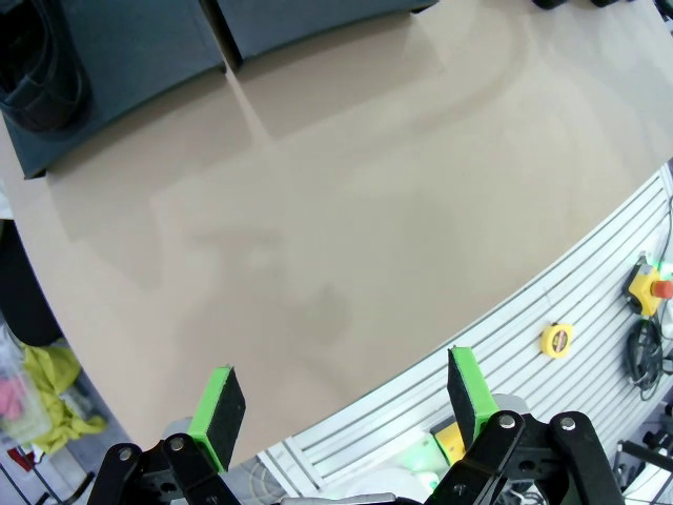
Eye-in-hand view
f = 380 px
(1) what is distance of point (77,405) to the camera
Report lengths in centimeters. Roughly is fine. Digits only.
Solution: 103
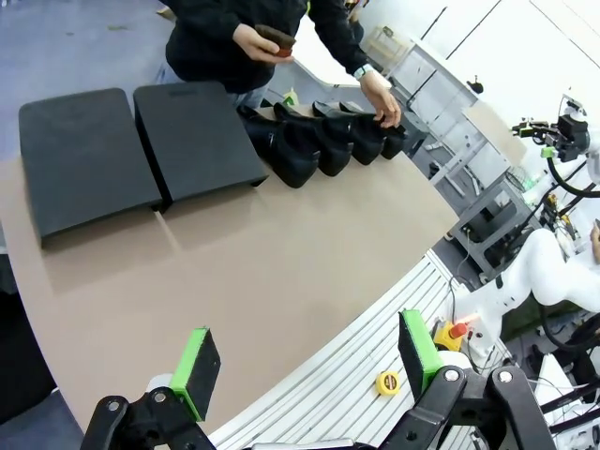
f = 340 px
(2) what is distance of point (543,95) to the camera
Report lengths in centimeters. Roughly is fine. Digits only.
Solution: 262
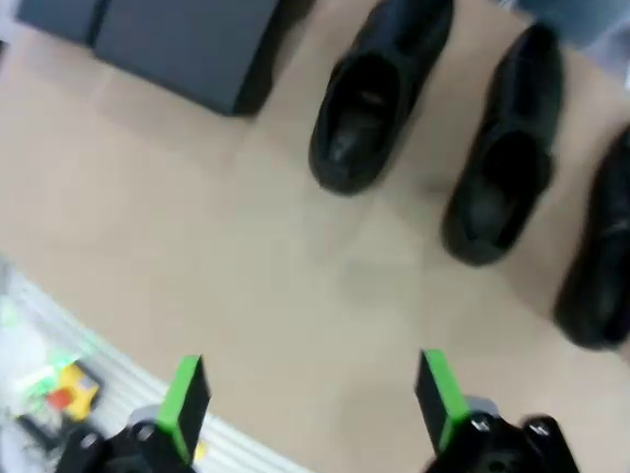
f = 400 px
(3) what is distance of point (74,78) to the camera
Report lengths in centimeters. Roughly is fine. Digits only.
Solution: 46
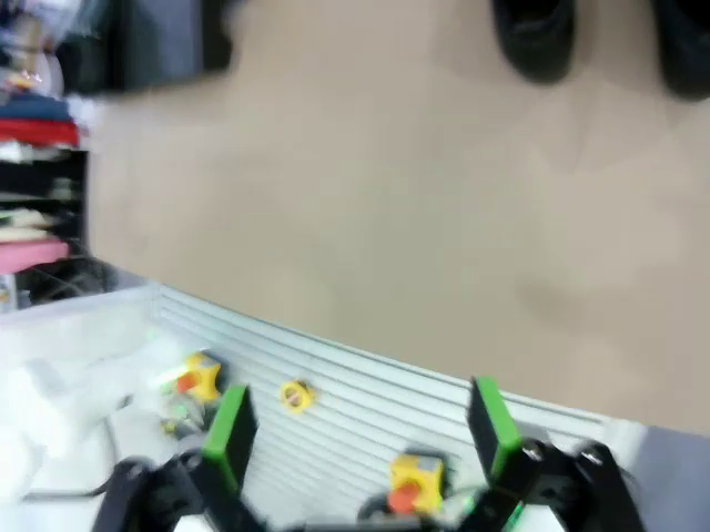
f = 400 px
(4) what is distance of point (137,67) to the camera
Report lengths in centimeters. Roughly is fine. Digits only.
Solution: 54
